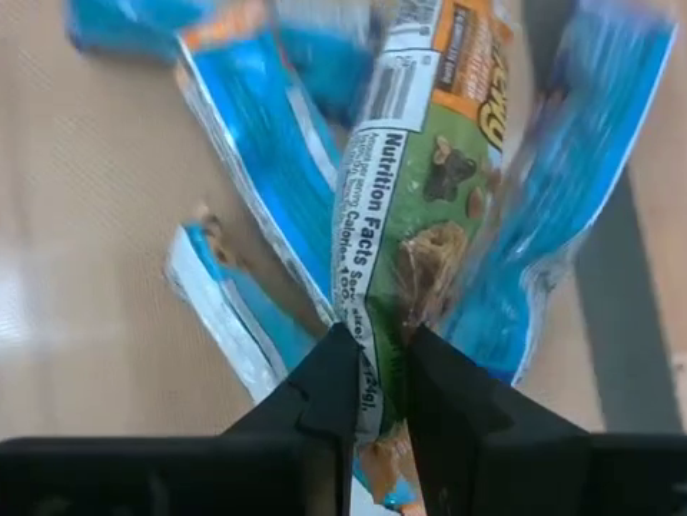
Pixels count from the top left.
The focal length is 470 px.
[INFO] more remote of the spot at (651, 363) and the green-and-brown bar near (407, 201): the spot at (651, 363)
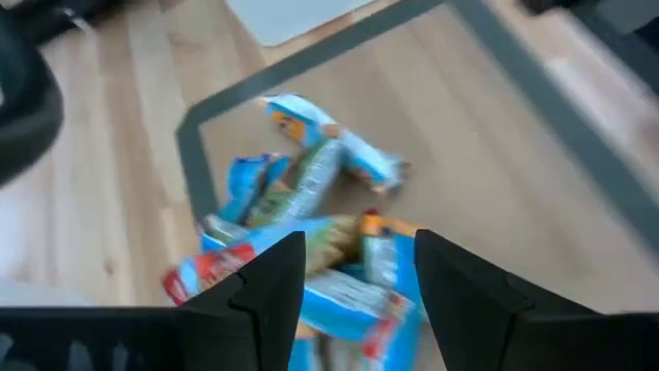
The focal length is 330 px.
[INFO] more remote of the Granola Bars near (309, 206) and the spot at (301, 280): the Granola Bars near (309, 206)
